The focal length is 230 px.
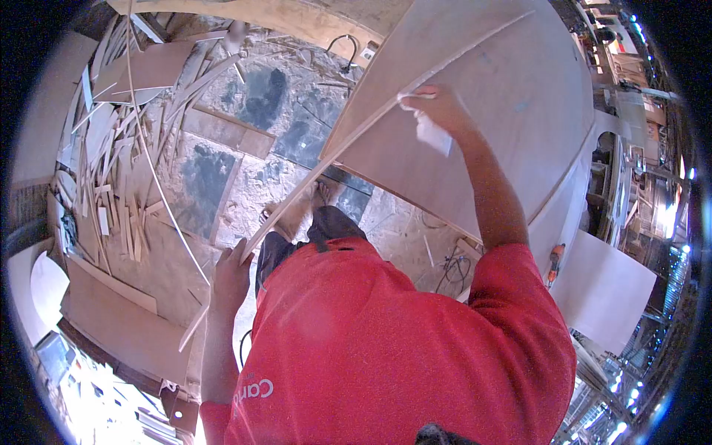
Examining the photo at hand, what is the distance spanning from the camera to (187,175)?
103.8 cm

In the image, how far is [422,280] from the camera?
5.860ft

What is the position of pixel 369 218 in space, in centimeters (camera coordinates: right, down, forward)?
(8.3, -7.6, 145.4)

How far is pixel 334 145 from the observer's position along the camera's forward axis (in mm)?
423

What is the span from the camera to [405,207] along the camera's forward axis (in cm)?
153.9

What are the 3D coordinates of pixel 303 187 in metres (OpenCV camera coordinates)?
(-0.096, -0.079, 0.405)

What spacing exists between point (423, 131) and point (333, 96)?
1.07 meters

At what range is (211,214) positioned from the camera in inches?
45.14

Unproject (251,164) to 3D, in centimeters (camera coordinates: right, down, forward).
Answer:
(-59.9, -37.5, 116.0)

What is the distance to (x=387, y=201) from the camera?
57.83 inches

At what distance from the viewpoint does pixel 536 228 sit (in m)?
0.74

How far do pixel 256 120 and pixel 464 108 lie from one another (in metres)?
1.17

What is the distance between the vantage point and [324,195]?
4.363 ft

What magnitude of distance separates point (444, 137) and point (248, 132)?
1.11 meters

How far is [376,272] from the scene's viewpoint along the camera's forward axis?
0.36 m
